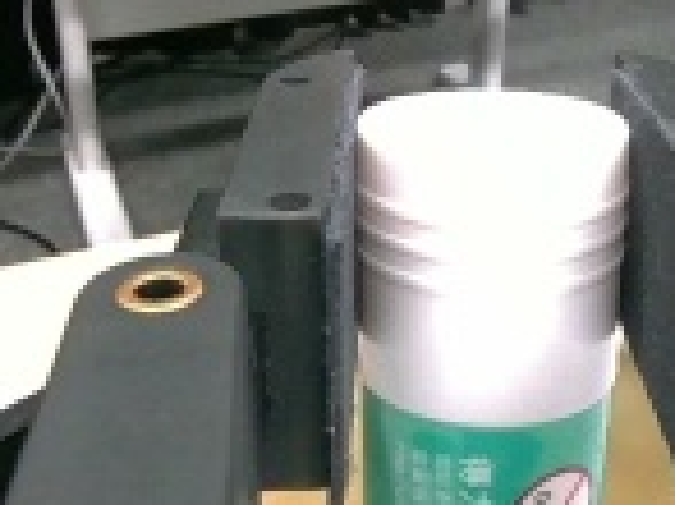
- Estimate depth: the green-labelled bottle at 493,392. Measure in cm.
= 8.9
- I need the actual distance from the spot at pixel 190,107 to the green-labelled bottle at 493,392, not the on-screen one. Measure in cm.
= 188.2
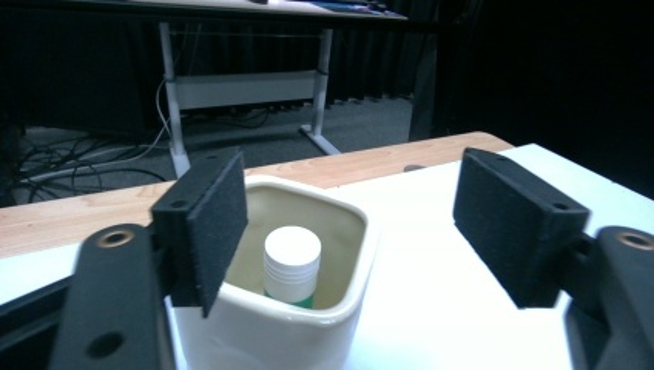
- Estimate depth: the white ribbed cap at 290,258. Measure in cm.
= 14.7
- I need the actual distance from the white ribbed cap at 290,258 to the spot at pixel 315,352, not the on-screen one. Measure in cm.
= 3.9
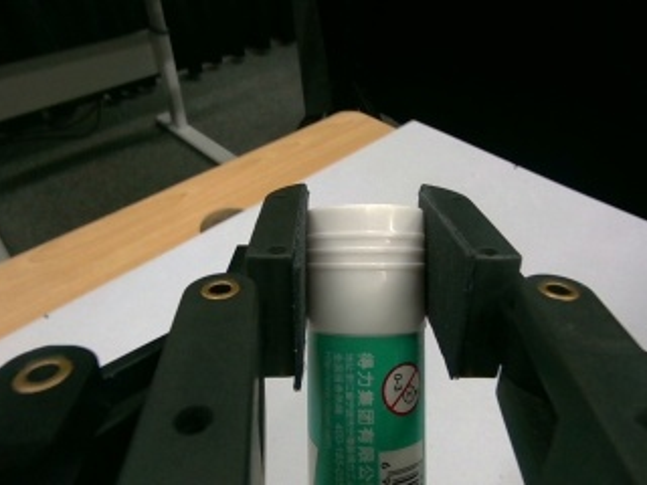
- Estimate depth: the green-and-white tube at 364,334. Measure in cm.
= 8.9
- I need the actual distance from the spot at pixel 142,372 to the spot at pixel 275,75, not the on-screen one. Measure in cm.
= 227.0
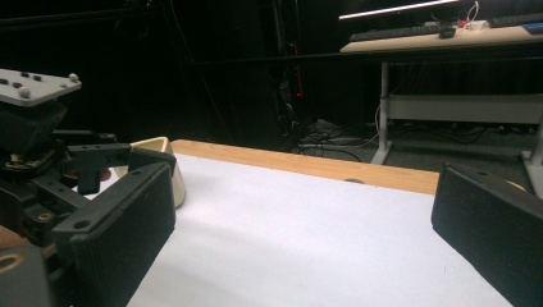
- Estimate depth: the spot at pixel 103,267. Measure in cm.
= 5.8
- I need the actual distance from the spot at pixel 151,47 to the cup at 179,188, not the on-screen one. Measure in cm.
= 108.1
